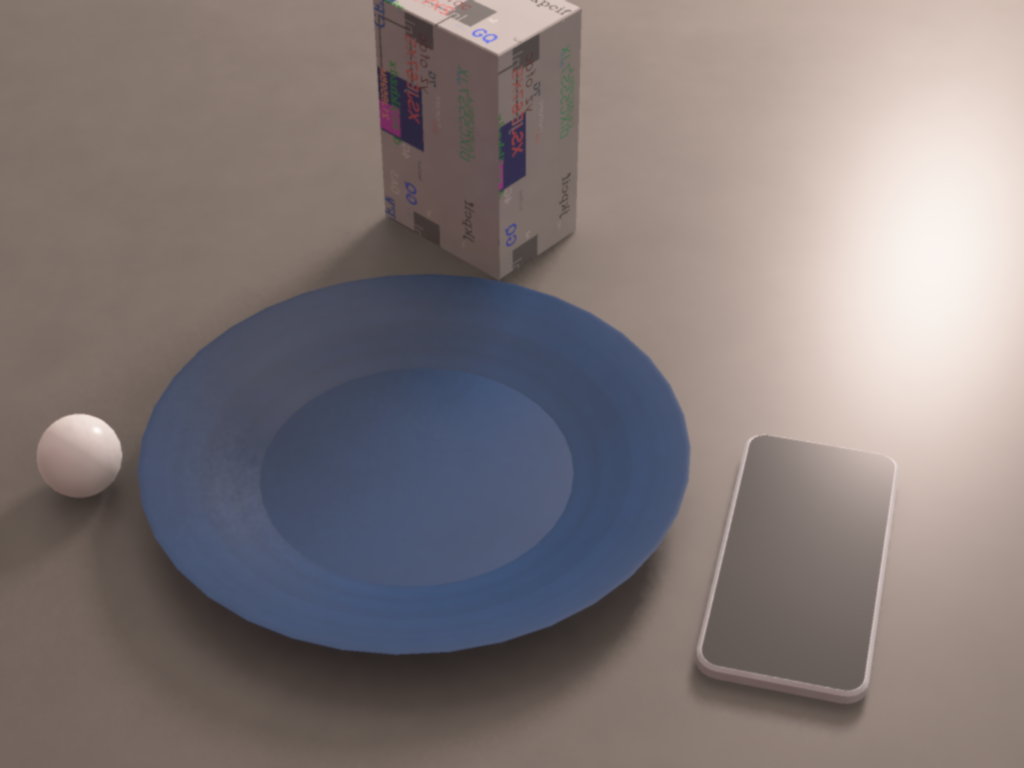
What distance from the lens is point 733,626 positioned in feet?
2.691

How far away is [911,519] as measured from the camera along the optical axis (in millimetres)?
882

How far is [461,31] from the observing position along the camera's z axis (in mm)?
942

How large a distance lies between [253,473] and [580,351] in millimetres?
180

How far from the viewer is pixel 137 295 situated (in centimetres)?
101.1

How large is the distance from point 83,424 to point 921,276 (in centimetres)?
46.2

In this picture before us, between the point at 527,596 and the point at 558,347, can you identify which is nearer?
the point at 527,596

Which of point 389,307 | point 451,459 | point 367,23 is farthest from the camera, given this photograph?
point 367,23

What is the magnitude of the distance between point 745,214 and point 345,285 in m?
0.244

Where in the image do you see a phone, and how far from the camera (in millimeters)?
(801, 570), 846 millimeters

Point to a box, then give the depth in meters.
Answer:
(480, 124), 0.962 meters

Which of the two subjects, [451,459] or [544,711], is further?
[451,459]

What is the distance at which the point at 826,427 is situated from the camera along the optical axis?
930mm

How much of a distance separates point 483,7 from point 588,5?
30.0 centimetres

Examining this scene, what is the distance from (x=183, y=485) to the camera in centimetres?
87.7

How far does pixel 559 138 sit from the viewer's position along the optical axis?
100.0cm

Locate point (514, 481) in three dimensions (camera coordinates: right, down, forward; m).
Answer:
(0.001, 0.047, 0.896)

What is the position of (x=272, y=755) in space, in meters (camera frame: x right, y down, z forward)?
(-0.101, 0.156, 0.778)

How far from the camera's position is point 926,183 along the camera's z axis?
1.090m
